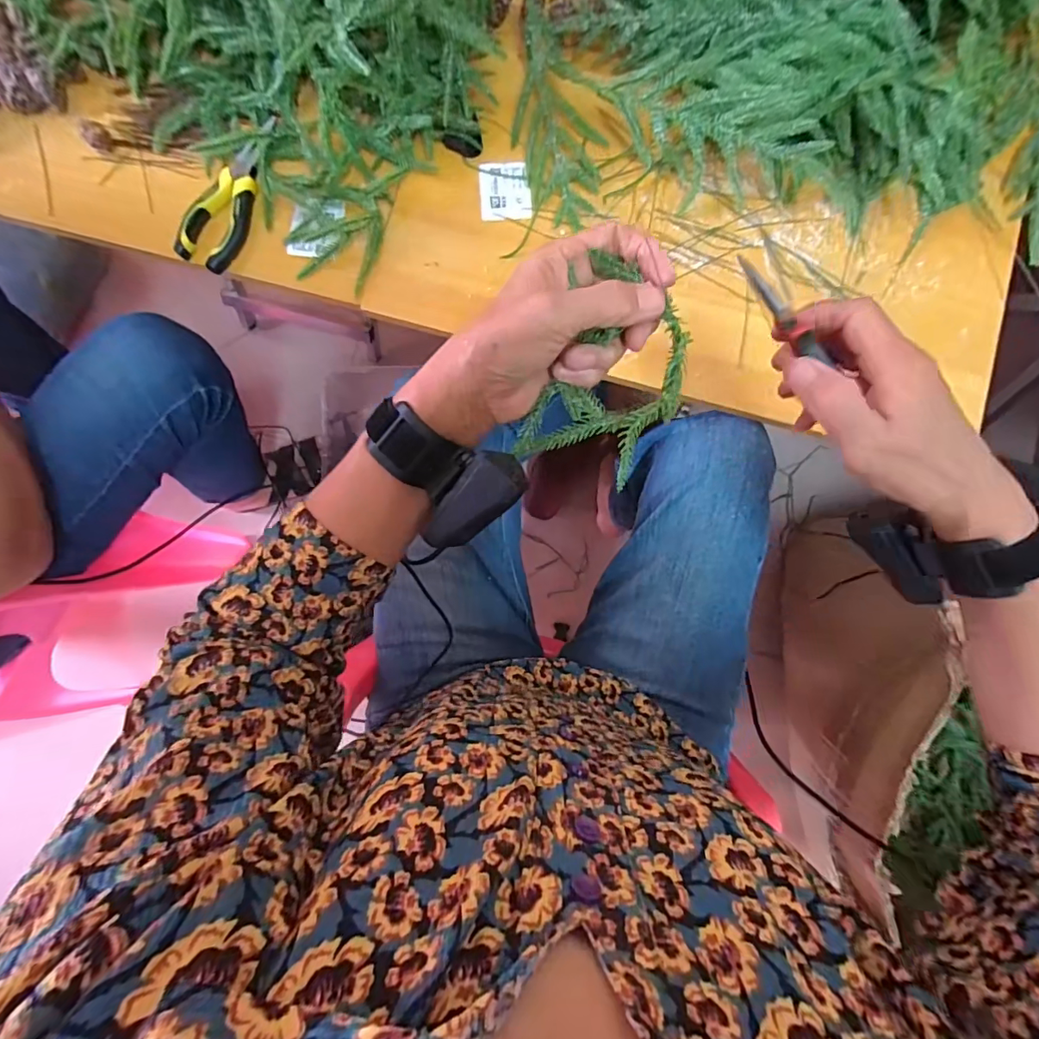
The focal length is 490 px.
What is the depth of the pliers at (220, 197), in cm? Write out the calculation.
Opposite edges: (257, 149), (205, 266)
Real size across the view ≈ 12.3 cm
Size in the image = √((257 - 205)² + (266 - 149)²) = 128 px
Depth = focal length × real size / size in the image = 490 × 12.3 / 128 = 47.1 cm
